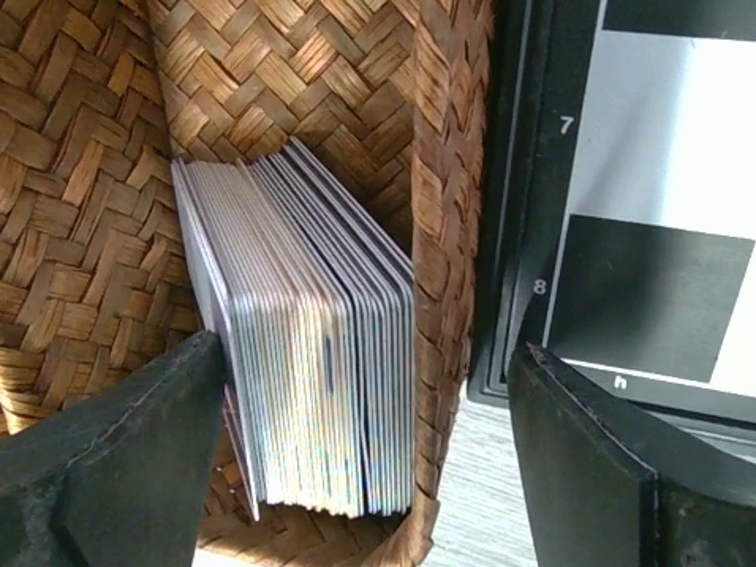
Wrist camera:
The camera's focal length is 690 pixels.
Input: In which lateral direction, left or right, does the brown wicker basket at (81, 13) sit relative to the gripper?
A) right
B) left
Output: B)
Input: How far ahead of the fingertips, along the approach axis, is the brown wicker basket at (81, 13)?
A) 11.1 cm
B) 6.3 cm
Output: B)
